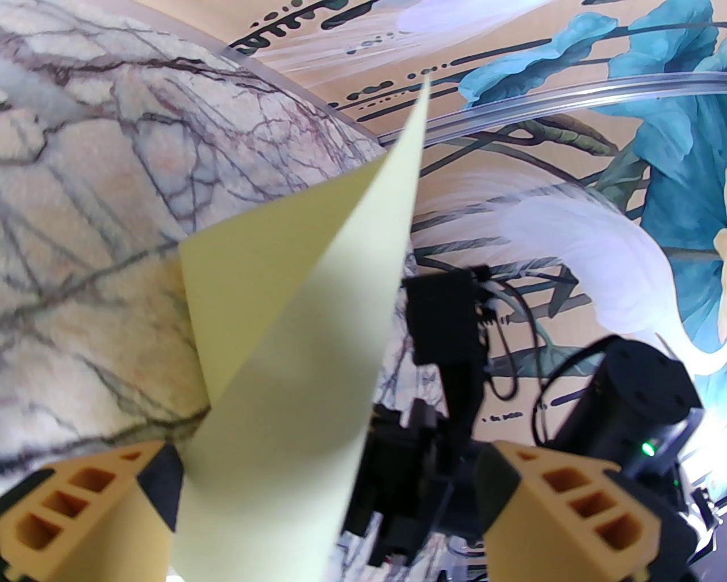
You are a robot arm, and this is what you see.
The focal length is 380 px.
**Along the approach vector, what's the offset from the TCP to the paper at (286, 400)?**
~6mm

